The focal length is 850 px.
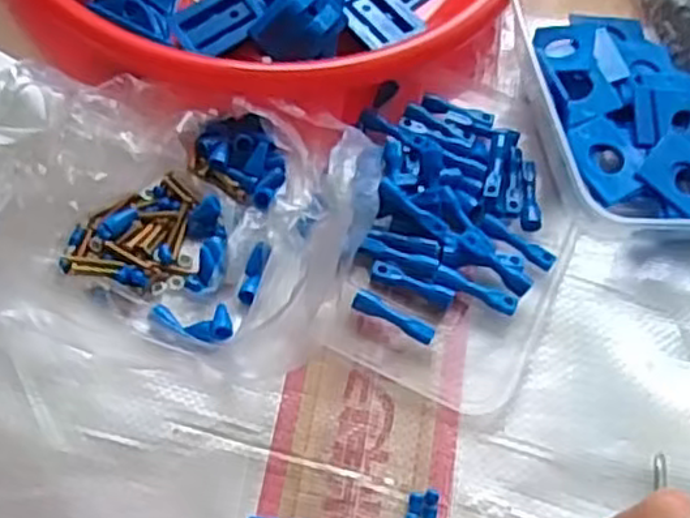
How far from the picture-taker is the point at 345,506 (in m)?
0.338

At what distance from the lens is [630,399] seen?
37.5 cm

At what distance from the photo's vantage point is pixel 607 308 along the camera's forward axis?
0.399 m

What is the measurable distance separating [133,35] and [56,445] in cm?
20.1

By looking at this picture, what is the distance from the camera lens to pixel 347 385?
36.3 centimetres

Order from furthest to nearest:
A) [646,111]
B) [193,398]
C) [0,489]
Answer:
[646,111]
[193,398]
[0,489]

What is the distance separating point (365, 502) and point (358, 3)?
0.259 meters

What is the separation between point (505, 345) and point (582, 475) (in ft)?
0.201

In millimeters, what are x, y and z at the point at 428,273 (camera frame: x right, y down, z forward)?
(36, 6, 387)

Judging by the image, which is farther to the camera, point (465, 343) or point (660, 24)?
point (660, 24)

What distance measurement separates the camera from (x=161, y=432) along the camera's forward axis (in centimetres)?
34.1

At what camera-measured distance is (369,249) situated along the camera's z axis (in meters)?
0.387

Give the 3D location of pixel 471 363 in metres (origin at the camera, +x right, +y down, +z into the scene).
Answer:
(0.054, 0.045, 0.377)

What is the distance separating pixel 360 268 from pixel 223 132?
0.312ft

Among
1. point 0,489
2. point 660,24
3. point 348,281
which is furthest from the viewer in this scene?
point 660,24

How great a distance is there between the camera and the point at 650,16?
0.492 metres

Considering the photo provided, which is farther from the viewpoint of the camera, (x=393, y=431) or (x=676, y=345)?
(x=676, y=345)

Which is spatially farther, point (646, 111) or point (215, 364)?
point (646, 111)

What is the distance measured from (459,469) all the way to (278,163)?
0.520 feet

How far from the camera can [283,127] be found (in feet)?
1.297

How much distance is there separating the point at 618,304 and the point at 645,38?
0.547 ft

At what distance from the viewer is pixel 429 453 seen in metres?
0.353

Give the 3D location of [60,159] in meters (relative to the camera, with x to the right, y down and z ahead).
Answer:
(-0.125, -0.043, 0.360)
